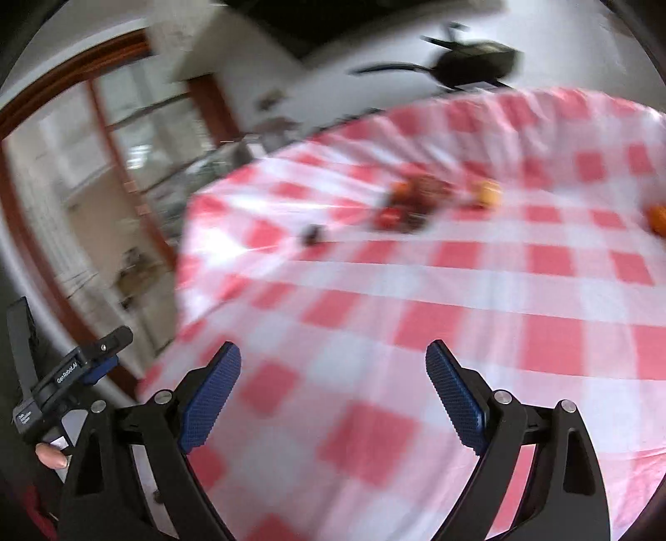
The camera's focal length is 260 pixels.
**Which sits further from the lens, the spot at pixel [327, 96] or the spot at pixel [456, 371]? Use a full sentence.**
From the camera's viewpoint, the farther of the spot at pixel [456, 371] and the spot at pixel [327, 96] is the spot at pixel [327, 96].

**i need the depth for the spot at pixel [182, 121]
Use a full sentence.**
The range from the camera to the spot at pixel [182, 121] is 124.5 cm.

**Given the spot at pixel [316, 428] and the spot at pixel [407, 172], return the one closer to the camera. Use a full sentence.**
Between the spot at pixel [316, 428] and the spot at pixel [407, 172], the one closer to the camera is the spot at pixel [316, 428].

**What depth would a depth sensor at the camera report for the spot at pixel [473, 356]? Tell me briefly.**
The depth of the spot at pixel [473, 356] is 17.5 cm.

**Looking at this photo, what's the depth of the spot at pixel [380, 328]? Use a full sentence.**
The camera sees the spot at pixel [380, 328] at a depth of 24.1 cm.

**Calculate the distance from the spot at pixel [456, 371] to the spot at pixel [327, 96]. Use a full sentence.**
A straight line from the spot at pixel [456, 371] to the spot at pixel [327, 96] would be 128.8 cm long.

